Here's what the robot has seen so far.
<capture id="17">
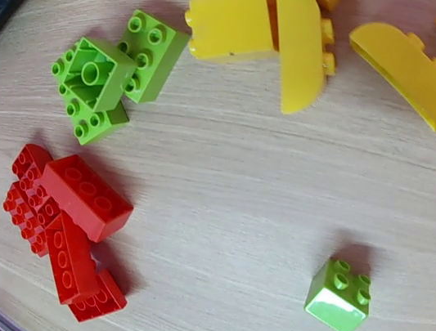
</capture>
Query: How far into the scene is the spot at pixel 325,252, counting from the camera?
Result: 18.7 cm.
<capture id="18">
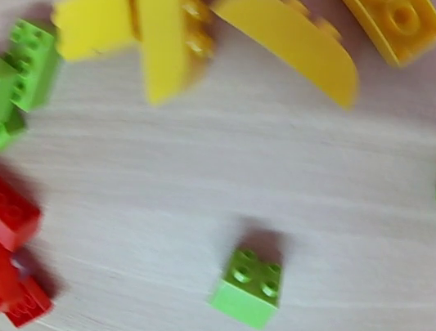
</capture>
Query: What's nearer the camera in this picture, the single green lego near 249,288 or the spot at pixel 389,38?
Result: The spot at pixel 389,38.
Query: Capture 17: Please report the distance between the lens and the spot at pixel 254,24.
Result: 14.6 cm.
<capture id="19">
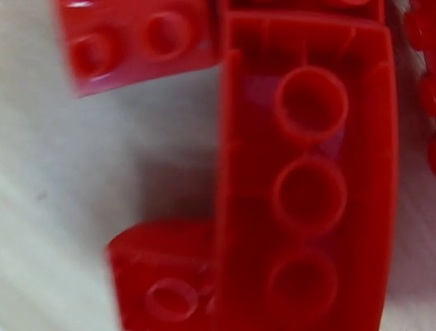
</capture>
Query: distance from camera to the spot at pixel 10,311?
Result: 13.1 cm.
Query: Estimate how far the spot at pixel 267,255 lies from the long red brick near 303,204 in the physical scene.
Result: 1.1 cm.
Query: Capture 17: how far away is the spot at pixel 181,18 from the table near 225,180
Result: 10.1 cm.
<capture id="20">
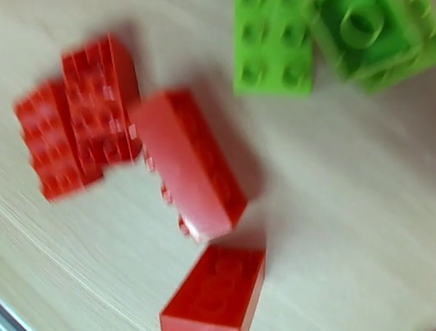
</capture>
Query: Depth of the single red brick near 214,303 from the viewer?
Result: 12.6 cm.
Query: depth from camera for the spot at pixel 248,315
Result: 12.8 cm.
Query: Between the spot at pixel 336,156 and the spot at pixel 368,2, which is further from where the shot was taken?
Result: The spot at pixel 336,156.
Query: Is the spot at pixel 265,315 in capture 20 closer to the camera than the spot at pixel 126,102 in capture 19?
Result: No.
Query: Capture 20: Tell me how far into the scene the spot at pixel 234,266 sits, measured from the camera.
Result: 15.5 cm.
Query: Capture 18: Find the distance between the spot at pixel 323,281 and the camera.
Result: 17.8 cm.
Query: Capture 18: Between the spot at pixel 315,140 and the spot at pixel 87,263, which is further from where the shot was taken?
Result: The spot at pixel 87,263.
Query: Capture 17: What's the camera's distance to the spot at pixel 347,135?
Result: 17.0 cm.
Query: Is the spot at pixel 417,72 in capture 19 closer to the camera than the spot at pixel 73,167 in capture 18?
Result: Yes.
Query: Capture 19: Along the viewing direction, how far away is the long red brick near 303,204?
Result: 5.9 cm.
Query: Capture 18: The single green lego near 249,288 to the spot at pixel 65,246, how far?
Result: 13.6 cm.
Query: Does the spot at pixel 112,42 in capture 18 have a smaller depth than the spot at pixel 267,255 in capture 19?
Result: No.
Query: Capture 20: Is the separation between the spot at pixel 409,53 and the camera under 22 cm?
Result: Yes.
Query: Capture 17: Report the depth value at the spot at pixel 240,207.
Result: 20.2 cm.
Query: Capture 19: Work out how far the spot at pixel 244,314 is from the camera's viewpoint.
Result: 6.1 cm.
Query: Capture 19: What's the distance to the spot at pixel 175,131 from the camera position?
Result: 8.8 cm.
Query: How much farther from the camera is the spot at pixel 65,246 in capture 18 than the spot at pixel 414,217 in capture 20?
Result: 7.3 cm.
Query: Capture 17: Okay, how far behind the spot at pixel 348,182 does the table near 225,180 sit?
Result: 2.7 cm.
